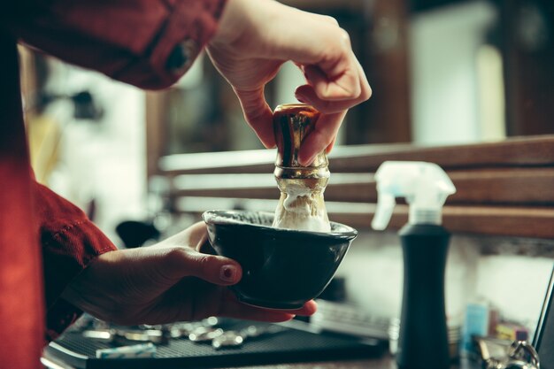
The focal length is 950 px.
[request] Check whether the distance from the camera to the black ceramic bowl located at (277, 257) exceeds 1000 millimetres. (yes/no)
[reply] no
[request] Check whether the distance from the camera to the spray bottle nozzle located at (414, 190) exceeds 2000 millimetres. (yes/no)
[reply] no
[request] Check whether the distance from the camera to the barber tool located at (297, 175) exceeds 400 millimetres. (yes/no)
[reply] yes
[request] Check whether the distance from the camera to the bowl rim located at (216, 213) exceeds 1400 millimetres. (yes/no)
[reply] no
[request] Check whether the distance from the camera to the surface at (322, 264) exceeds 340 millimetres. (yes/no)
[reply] yes
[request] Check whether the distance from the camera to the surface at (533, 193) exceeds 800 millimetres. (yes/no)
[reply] yes
